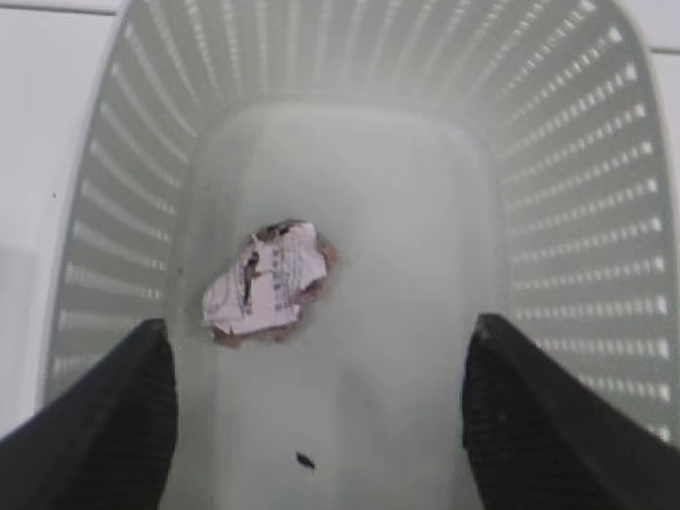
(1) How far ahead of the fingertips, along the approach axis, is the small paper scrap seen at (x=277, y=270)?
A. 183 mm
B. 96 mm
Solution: B
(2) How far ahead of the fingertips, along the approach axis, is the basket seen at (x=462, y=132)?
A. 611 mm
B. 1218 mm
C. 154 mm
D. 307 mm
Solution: C
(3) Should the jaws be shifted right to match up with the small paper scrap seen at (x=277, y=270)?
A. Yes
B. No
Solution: B
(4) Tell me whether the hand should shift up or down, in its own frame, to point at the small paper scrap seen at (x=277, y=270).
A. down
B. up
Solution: A
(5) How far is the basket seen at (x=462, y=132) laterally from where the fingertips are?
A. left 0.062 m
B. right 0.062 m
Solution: B
